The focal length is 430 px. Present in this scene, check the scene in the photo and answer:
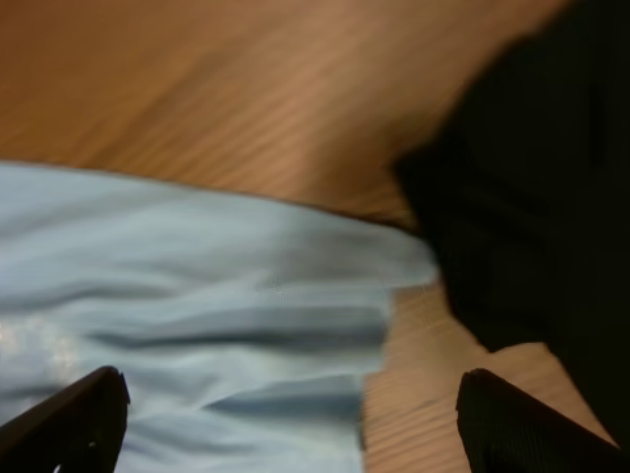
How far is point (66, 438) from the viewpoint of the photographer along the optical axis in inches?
2.70

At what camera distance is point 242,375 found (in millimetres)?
331

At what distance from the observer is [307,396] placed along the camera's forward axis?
330 mm

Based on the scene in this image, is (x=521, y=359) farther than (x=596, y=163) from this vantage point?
Yes

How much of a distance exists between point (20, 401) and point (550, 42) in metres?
0.490

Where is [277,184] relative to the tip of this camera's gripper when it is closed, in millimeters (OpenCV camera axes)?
(-20, -70, 194)

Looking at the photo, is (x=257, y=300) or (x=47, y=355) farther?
(x=47, y=355)

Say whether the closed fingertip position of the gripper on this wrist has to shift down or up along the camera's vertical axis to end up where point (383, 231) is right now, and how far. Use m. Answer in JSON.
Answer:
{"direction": "up", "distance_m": 0.038}

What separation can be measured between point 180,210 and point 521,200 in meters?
0.228

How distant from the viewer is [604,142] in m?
0.260

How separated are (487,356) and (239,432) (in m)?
0.203

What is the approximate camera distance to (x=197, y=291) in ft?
1.038

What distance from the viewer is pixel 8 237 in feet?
1.057

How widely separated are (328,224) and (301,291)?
5.4 cm

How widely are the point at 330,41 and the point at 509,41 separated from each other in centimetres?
10.5

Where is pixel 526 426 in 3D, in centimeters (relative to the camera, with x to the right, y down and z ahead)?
(3.4, 3.1, 7.1)

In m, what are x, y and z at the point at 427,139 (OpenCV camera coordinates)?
(0.070, -0.061, 0.271)

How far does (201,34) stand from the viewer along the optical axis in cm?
26.8

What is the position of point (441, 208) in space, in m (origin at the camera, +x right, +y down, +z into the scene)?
(0.082, -0.018, 0.281)

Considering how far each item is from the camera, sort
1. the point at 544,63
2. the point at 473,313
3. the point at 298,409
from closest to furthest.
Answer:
1. the point at 544,63
2. the point at 473,313
3. the point at 298,409

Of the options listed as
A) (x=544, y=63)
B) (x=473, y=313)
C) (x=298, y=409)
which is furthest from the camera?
(x=298, y=409)

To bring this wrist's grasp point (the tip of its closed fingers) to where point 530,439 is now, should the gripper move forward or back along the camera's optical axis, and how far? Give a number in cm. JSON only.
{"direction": "back", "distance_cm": 2.5}

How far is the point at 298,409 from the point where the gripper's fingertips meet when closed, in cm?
26.0

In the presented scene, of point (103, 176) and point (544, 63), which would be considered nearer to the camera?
point (544, 63)

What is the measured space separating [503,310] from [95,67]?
0.323m

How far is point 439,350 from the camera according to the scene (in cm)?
30.8

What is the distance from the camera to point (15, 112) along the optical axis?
294 millimetres
